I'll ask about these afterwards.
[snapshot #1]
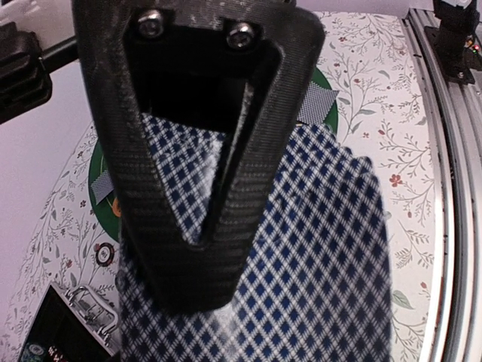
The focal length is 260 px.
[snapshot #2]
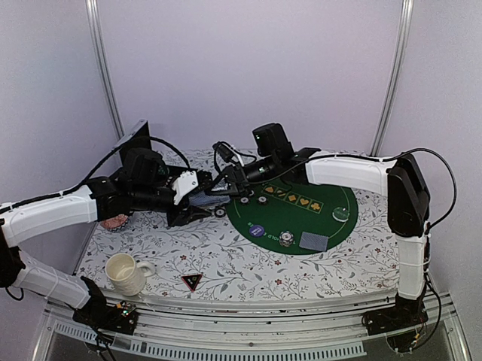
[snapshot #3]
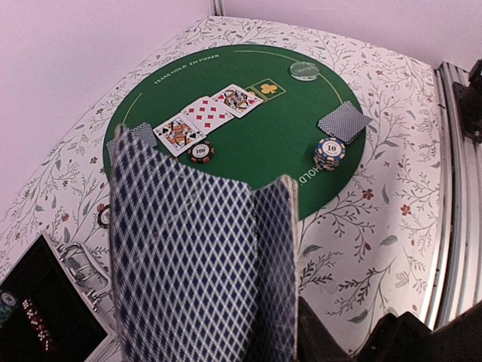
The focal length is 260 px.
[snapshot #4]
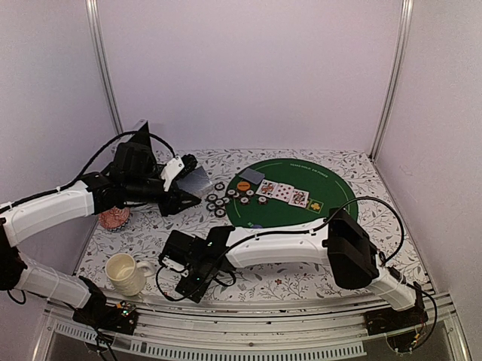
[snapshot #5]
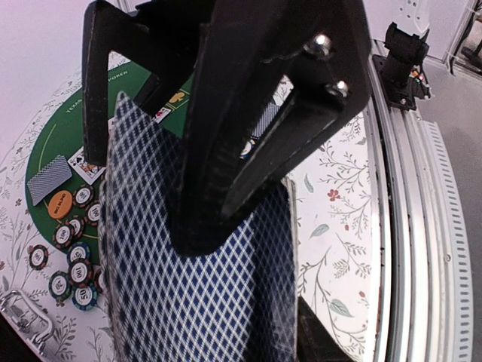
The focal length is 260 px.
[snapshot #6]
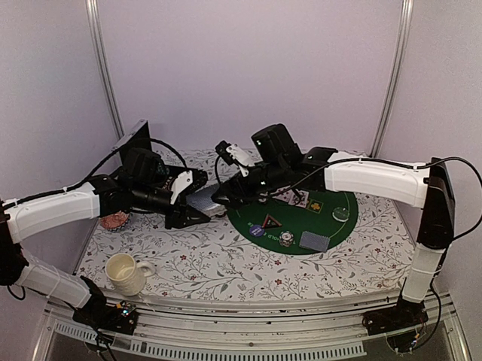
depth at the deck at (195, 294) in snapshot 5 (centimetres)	6.3
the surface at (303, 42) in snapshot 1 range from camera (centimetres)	5.6
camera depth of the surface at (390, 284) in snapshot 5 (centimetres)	27.6
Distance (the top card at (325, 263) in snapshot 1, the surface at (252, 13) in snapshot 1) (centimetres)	6.5
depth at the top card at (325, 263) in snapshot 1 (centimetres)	6.2
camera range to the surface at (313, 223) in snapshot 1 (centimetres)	6.5
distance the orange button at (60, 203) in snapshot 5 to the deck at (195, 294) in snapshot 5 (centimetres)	37.6
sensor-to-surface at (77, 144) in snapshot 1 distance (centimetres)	53.3
